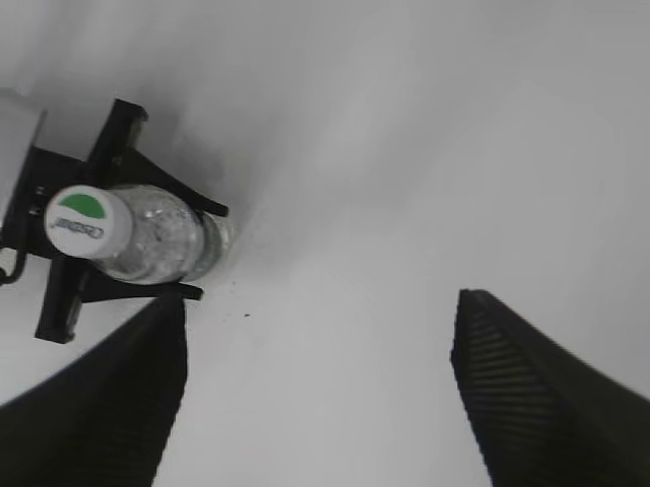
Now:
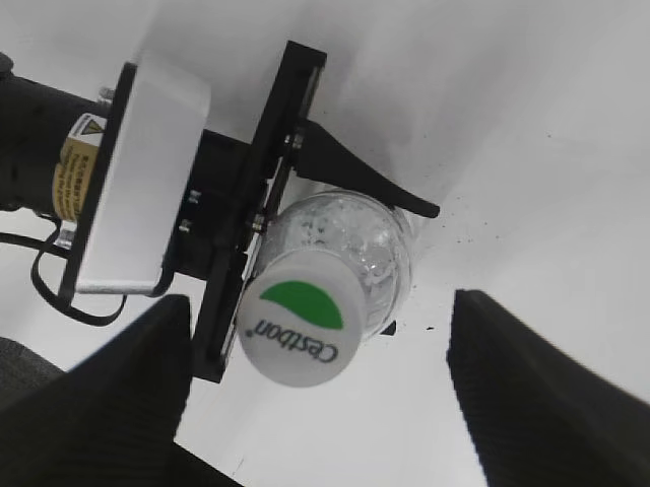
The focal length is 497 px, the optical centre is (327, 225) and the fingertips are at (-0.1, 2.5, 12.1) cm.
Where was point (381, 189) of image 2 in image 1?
[188, 196]
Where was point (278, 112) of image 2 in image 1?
[107, 142]
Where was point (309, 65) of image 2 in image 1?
[131, 115]
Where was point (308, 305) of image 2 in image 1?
[86, 206]
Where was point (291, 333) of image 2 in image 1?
[76, 223]
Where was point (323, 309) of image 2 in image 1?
[94, 208]
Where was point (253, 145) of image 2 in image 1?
[88, 163]
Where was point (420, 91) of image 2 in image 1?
[229, 142]
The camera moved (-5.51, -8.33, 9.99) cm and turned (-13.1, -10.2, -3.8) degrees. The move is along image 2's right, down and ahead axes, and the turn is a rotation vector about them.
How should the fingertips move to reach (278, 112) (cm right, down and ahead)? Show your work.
Match in image 1: (107, 142)
Lens distortion: small
With the camera's turn undone = (107, 142) rotated by (13.1, 10.2, 3.8) degrees = (205, 15)
Disparity in y = 15 − 112 = -97 px
Pixels from centre = 15 − 225 = -210 px
Depth = (focal length × move down − pixels from centre × move ahead) / disparity = (497 × (-8.33) − (-210) × 9.99) / (-97) = (-4140.01 − (-2097.9)) / (-97) = -2042.11 / (-97) = 21.1 cm
Right of the camera = (x − centre x) × depth / focal length = (278 − 327) × 21.1 / 497 = -2.1 cm
Down from the camera = (y − centre y) × depth / focal length = (112 − 225) × 21.1 / 497 = -4.8 cm
Offset = (right, down, depth) − fingertips = (-2.1, -4.8, 21.1) − (-0.1, 2.5, 12.1) = (-2.0, -7.3, 9.0) cm
Would closing now pinch that exact spot? no
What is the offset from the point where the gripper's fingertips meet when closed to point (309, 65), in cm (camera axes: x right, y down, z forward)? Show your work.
Match in image 1: (131, 115)
Lens distortion: small
With the camera's turn undone = (131, 115) rotated by (13.1, 10.2, 3.8) degrees = (228, -14)
Disparity in x = 228 − 309 = -81 px
Pixels from centre = 228 − 327 = -99 px
Depth = (focal length × move right − pixels from centre × move ahead) / disparity = (497 × (-5.51) − (-99) × 9.99) / (-81) = (-2738.47 − (-989.01)) / (-81) = -1749.46 / (-81) = 21.6 cm
Right of the camera = (x − centre x) × depth / focal length = (309 − 327) × 21.6 / 497 = -0.8 cm
Down from the camera = (y − centre y) × depth / focal length = (65 − 225) × 21.6 / 497 = -7.0 cm
Offset = (right, down, depth) − fingertips = (-0.8, -7.0, 21.6) − (-0.1, 2.5, 12.1) = (-0.7, -9.5, 9.5) cm
Would closing now pinch that exact spot? no
